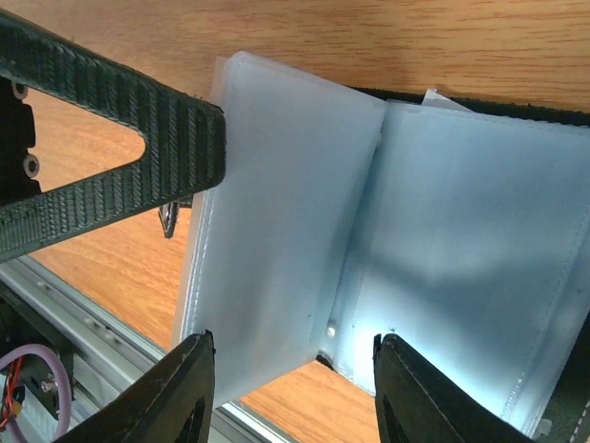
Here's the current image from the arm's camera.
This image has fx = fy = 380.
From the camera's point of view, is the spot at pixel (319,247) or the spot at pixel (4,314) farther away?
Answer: The spot at pixel (4,314).
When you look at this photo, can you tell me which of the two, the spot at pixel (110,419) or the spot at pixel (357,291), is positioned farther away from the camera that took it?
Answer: The spot at pixel (357,291).
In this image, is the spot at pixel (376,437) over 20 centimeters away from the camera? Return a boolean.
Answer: False
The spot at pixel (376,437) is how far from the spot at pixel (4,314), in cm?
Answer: 32.7 centimeters.
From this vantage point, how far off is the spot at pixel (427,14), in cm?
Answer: 11.2 centimeters.
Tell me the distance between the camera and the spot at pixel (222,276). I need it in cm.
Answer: 8.9 centimeters.
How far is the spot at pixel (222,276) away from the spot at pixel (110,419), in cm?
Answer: 3.9 centimeters.
